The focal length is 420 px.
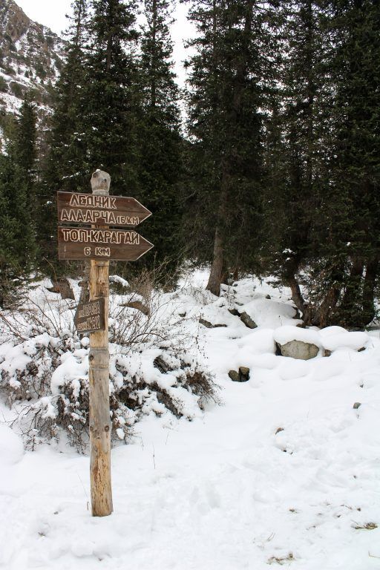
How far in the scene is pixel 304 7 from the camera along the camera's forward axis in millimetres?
15352

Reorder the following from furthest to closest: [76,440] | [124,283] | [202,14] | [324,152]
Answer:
1. [202,14]
2. [324,152]
3. [124,283]
4. [76,440]

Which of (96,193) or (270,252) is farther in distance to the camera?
(270,252)

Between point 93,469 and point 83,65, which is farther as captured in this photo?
point 83,65

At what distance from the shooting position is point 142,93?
18875mm

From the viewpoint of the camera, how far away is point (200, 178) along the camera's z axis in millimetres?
16953

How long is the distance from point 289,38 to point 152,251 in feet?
31.8

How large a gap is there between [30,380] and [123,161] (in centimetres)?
1236

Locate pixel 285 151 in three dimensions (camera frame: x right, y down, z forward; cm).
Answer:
(322, -452, 1404)

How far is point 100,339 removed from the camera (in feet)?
13.3

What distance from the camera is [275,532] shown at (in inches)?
150

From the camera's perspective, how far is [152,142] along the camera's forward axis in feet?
62.1

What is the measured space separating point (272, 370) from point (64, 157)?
13.4 m

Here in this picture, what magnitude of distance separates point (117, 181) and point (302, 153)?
7.17 metres

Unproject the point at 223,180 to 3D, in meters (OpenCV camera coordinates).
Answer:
(1.28, -4.05, 16.16)

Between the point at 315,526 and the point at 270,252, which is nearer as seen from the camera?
the point at 315,526

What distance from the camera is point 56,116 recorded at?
2166 centimetres

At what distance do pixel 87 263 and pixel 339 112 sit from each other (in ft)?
30.2

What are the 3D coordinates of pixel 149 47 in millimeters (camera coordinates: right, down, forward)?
(-1929, -11343, 19844)

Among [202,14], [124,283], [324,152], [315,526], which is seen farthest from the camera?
[202,14]

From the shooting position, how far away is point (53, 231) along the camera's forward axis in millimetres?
20406

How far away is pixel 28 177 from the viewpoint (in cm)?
2386

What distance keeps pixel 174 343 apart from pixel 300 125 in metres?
9.62
